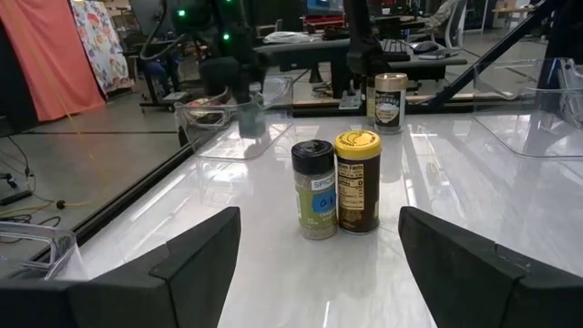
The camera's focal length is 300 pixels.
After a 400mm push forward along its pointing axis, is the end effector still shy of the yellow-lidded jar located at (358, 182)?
No.
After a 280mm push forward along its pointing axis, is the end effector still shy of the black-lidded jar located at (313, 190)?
No.
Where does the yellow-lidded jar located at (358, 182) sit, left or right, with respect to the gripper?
For the yellow-lidded jar located at (358, 182), it's right.
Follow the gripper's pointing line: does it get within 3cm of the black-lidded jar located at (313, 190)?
No.
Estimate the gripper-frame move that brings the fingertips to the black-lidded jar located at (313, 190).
You'd move 10mm to the right, 73mm down and 184mm forward.
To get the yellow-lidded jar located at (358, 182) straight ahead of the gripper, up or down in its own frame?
It's down in the gripper's frame.
